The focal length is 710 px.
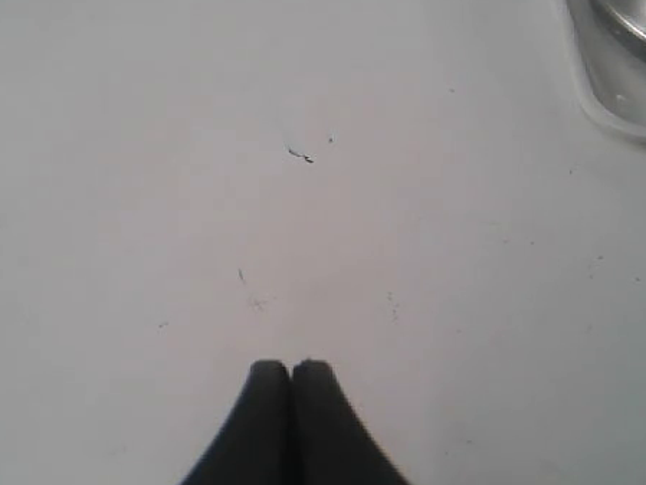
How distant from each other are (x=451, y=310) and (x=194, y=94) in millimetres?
169

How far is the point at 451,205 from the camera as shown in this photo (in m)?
0.289

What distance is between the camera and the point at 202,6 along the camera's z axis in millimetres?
392

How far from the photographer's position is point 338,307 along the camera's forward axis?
0.257m

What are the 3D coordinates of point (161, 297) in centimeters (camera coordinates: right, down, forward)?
(-6.0, 2.0, 26.2)

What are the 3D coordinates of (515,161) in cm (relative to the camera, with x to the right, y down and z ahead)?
(8.1, -3.4, 30.5)

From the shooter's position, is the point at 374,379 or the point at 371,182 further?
the point at 371,182

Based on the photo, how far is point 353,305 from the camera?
0.258 m

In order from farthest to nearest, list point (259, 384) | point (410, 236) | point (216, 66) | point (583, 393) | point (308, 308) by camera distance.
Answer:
1. point (216, 66)
2. point (410, 236)
3. point (308, 308)
4. point (583, 393)
5. point (259, 384)

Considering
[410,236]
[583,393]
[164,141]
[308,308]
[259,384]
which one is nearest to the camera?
[259,384]

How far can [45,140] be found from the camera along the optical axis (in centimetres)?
32.4

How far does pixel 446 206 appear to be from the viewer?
28.9 centimetres

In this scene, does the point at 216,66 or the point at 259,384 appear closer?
the point at 259,384

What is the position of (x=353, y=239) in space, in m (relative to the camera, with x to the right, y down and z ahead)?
(0.012, -0.001, 0.278)

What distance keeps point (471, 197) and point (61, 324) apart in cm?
16.7

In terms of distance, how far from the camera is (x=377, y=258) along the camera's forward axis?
27.2 centimetres

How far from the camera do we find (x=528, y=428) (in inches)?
8.89

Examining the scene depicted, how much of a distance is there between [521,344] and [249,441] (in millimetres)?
174

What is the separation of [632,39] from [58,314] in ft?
0.925

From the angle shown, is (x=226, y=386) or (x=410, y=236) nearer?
(x=226, y=386)

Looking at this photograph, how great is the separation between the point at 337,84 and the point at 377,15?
0.201ft

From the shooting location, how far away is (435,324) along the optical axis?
251 mm

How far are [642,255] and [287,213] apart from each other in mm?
134
